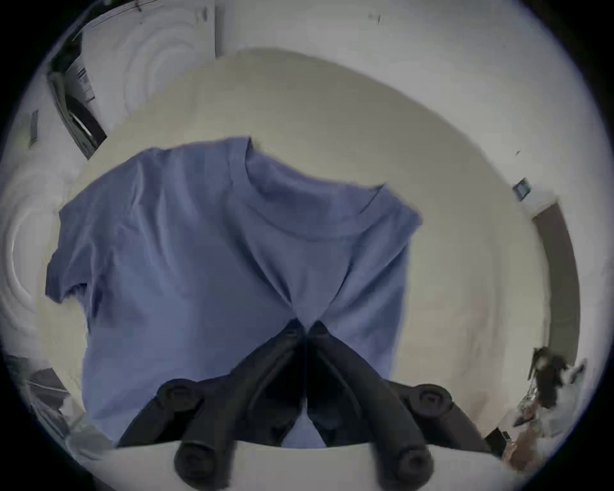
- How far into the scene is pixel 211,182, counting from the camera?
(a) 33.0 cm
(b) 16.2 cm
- (b) 16.2 cm
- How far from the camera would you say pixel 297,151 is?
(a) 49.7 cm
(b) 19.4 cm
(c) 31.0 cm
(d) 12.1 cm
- (b) 19.4 cm
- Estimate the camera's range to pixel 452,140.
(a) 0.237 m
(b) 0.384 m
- (b) 0.384 m
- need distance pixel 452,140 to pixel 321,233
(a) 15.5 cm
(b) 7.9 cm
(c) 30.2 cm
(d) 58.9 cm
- (d) 58.9 cm
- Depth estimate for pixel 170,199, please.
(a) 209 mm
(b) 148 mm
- (b) 148 mm
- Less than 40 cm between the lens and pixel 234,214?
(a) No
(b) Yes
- (b) Yes
